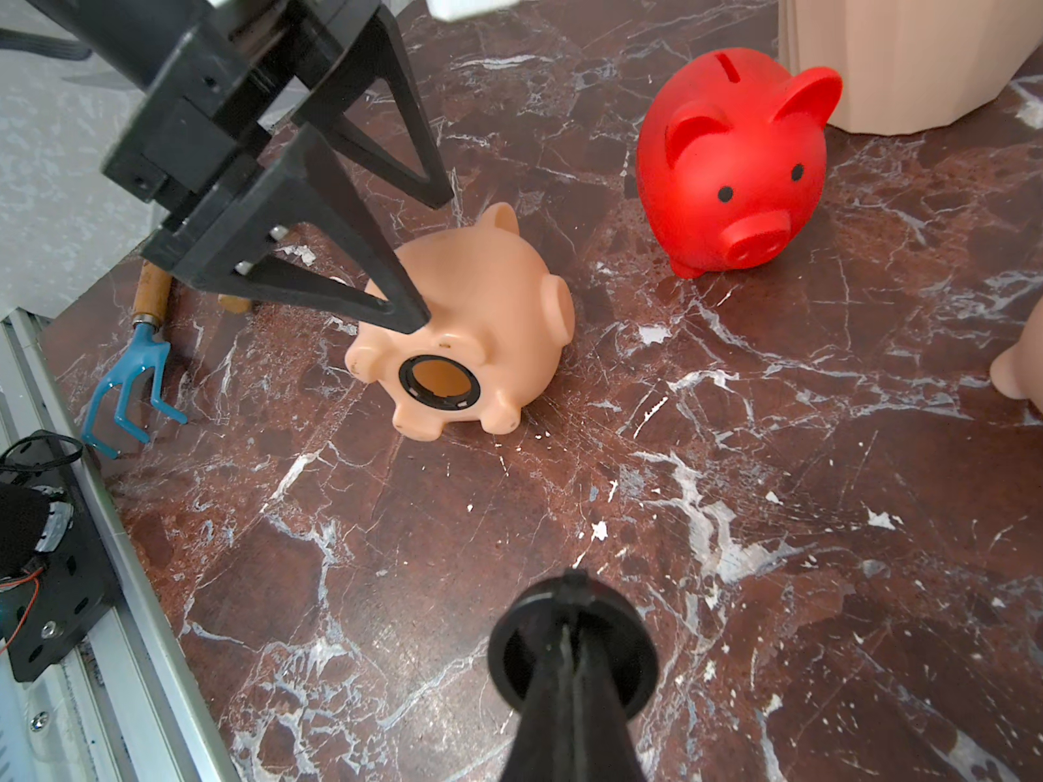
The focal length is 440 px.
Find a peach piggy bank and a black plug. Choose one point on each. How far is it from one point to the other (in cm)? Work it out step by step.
Peach piggy bank: at (491, 298), depth ≈ 22.3 cm
Black plug: at (507, 653), depth ≈ 9.4 cm
Gap in the image plane ≈ 10.0 cm
Depth gap = 22.3 − 9.4 = 12.9 cm
Straight-line distance = √(gap in the image plane² + depth gap²) = √(10.0² + 12.9²) = 16.3 cm
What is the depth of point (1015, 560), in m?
0.204
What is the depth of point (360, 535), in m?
0.284
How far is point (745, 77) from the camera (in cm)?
22.6
